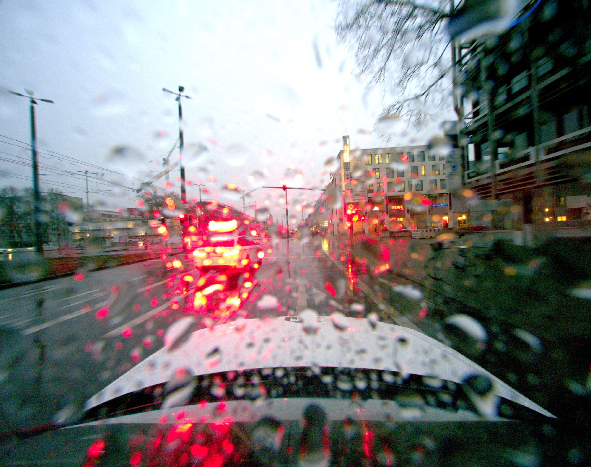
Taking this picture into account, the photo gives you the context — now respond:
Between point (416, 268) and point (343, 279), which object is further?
point (343, 279)

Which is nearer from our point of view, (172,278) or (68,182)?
(172,278)

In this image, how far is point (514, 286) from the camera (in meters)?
5.17

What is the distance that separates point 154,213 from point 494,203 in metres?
72.3

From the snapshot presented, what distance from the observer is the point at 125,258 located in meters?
14.1

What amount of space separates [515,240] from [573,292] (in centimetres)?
579

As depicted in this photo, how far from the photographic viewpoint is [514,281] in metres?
5.49

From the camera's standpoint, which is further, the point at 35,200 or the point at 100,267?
the point at 35,200

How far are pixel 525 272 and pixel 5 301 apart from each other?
1376cm

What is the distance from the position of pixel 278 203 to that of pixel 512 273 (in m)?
45.0

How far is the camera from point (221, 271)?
25.5ft

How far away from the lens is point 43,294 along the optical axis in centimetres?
618

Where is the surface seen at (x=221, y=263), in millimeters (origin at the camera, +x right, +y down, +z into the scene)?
(-2769, 1089, 7800)

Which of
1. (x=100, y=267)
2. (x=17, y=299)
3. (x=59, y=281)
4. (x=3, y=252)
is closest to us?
(x=17, y=299)

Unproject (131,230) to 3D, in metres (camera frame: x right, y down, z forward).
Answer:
(-59.04, -0.63, 77.71)

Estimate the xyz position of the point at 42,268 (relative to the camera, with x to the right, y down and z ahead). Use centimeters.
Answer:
(-1225, 171, 1055)

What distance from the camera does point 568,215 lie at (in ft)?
180

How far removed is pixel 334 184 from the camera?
20.4 meters

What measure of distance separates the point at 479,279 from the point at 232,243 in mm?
7631

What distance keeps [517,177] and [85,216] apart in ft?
111

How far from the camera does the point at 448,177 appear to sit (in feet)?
53.7

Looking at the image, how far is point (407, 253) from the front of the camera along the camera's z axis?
11.9m

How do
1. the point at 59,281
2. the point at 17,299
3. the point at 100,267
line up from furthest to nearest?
the point at 100,267 > the point at 59,281 > the point at 17,299
